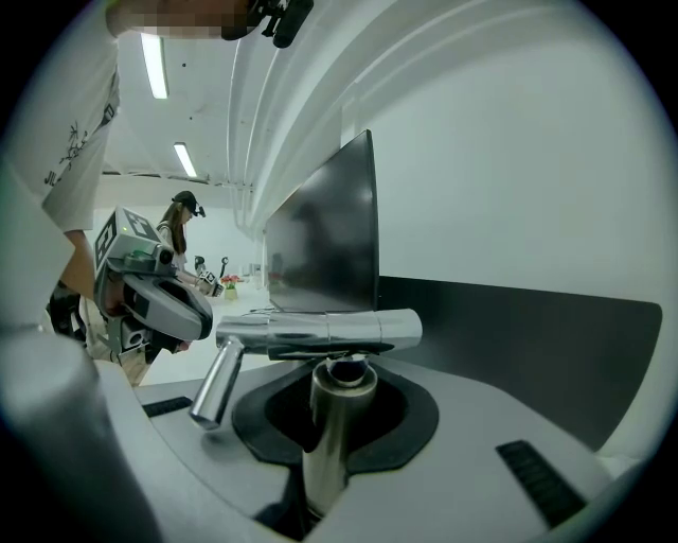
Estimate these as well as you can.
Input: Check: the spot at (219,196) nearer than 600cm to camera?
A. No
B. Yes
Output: B
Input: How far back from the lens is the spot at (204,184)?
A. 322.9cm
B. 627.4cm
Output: A
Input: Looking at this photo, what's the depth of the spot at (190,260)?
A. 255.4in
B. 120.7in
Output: B
